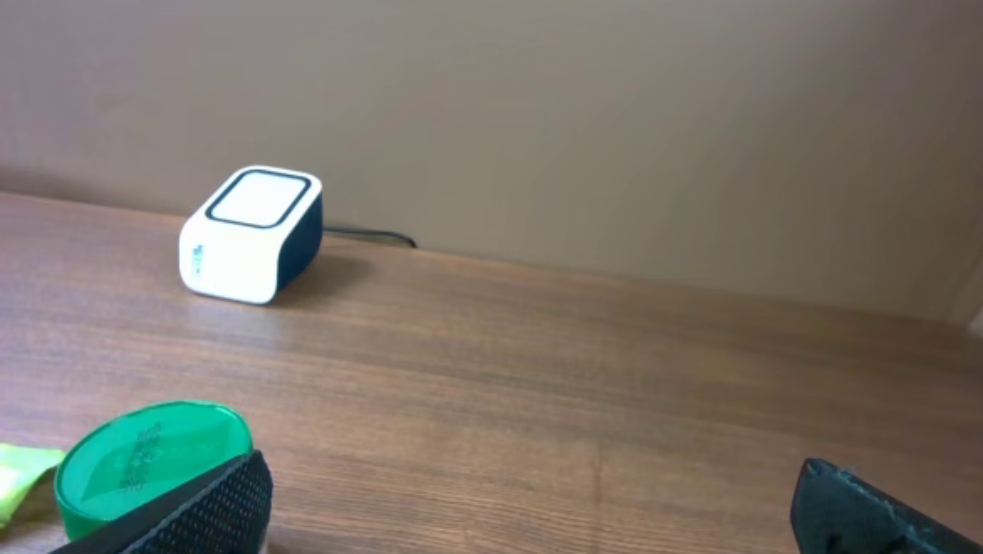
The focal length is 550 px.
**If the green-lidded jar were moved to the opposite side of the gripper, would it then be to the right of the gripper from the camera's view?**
yes

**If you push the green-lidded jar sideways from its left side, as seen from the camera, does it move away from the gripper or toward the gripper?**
toward the gripper

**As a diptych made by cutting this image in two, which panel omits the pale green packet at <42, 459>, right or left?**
right

